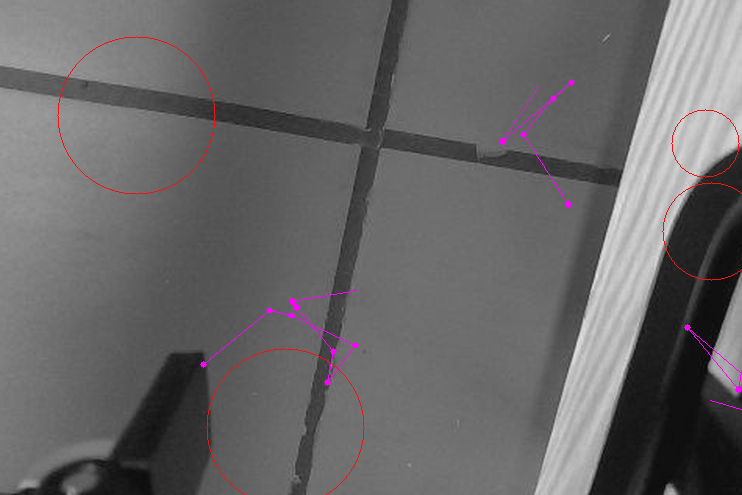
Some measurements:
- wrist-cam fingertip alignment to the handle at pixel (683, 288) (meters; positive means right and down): 0.041, -0.030
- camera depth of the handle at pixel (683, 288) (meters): 0.123
